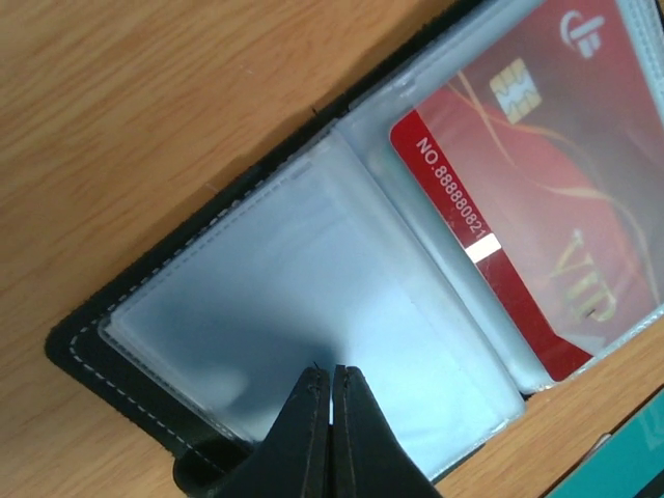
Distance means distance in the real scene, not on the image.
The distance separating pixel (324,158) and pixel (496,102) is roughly 3.7 centimeters.
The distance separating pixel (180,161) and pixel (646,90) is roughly 10.3 centimeters.
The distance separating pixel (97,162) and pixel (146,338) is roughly 3.9 centimeters.
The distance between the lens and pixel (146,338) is 8.9 centimeters.
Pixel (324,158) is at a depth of 8.8 centimeters.
